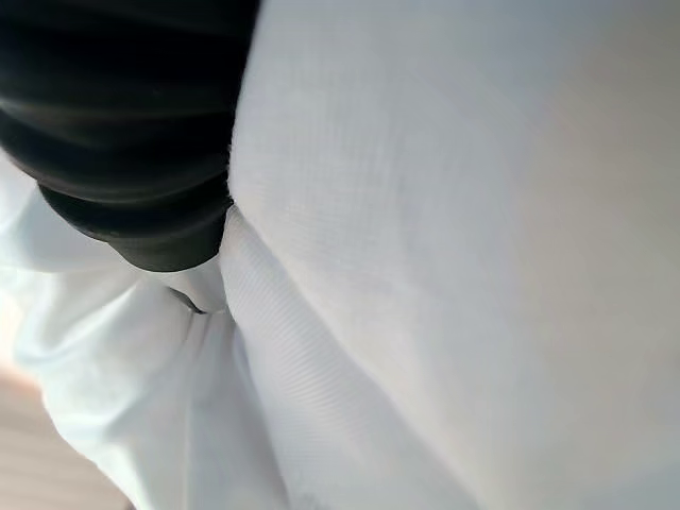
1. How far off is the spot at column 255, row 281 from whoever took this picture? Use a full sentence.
The spot at column 255, row 281 lies at roughly 74mm from the camera.
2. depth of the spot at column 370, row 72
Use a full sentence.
The camera's distance to the spot at column 370, row 72 comes out to 64mm.
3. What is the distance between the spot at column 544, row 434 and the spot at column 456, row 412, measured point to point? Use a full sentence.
The segment joining the spot at column 544, row 434 and the spot at column 456, row 412 has a length of 17mm.
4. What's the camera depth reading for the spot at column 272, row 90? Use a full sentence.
The camera sees the spot at column 272, row 90 at a depth of 56mm.
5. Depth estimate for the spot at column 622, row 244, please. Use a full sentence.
From where the picture was taken, the spot at column 622, row 244 is about 53mm away.
